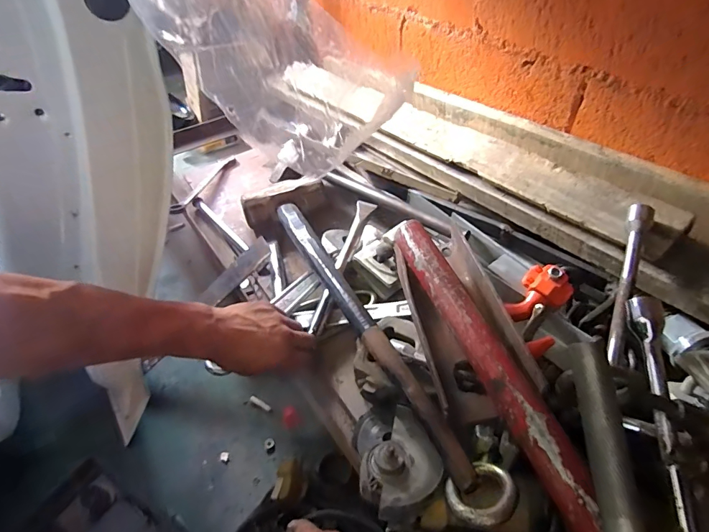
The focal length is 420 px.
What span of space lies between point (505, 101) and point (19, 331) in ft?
2.362

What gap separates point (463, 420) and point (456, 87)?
2.024ft

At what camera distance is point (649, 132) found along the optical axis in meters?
0.541

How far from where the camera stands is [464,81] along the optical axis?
30.00 inches

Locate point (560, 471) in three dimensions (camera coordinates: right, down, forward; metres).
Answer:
(0.176, 0.175, 0.350)

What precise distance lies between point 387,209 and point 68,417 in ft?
2.055

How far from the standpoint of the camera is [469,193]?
0.693m

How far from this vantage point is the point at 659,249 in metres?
0.486

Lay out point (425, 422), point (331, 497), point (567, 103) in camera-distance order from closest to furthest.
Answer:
point (425, 422) → point (331, 497) → point (567, 103)

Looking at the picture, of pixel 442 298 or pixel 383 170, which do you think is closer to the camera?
pixel 442 298

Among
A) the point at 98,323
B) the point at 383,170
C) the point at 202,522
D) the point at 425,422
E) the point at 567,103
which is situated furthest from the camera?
the point at 383,170

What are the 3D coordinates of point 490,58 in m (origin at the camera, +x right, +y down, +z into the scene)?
(0.229, -0.345, 0.689)

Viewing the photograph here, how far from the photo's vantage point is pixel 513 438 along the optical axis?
1.294 feet

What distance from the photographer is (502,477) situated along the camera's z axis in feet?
1.215

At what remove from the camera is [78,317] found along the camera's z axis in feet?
1.083

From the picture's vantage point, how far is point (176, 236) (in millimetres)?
971

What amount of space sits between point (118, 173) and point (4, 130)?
0.323ft

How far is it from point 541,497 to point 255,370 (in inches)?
12.65

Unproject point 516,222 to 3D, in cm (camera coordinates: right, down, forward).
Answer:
(25.1, -6.7, 64.0)

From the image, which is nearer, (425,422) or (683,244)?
(425,422)

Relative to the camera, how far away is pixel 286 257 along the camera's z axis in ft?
2.469

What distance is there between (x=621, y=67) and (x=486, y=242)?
0.940 feet

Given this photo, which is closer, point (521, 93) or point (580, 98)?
point (580, 98)
